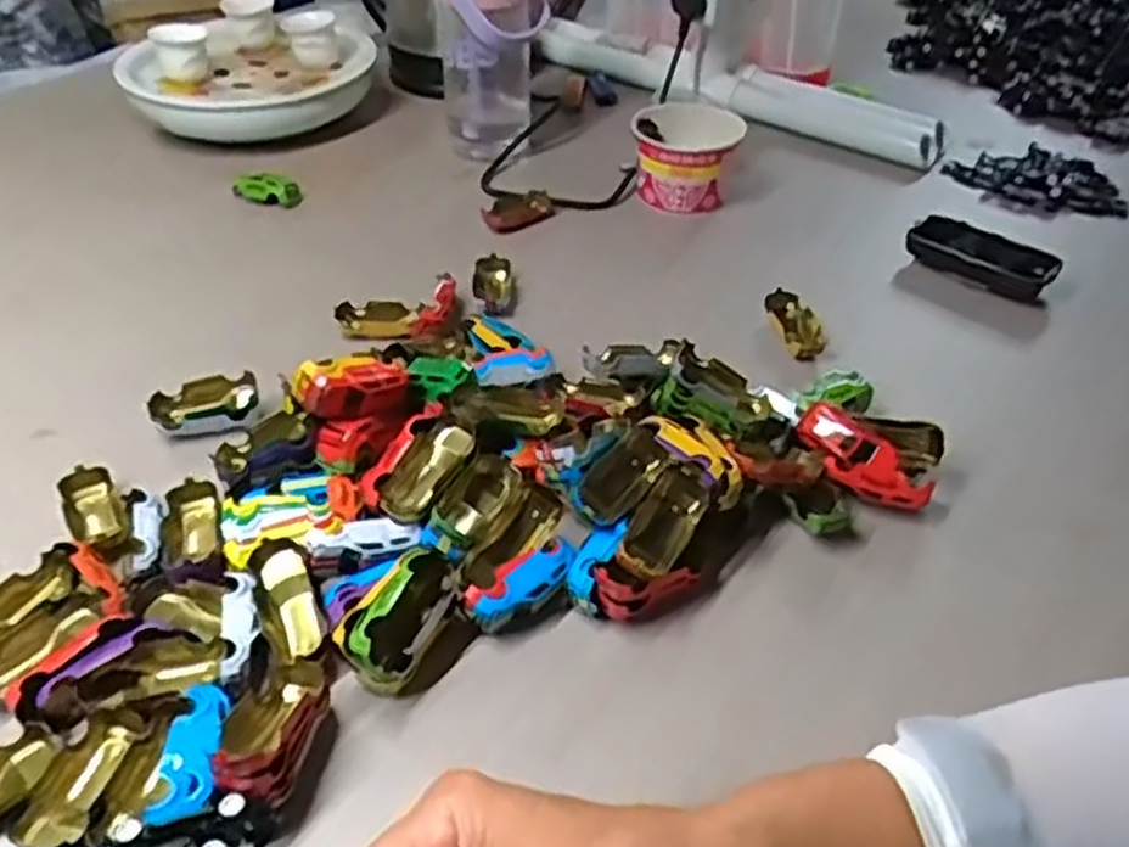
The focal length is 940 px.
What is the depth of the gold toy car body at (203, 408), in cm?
58.9
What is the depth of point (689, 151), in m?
0.78
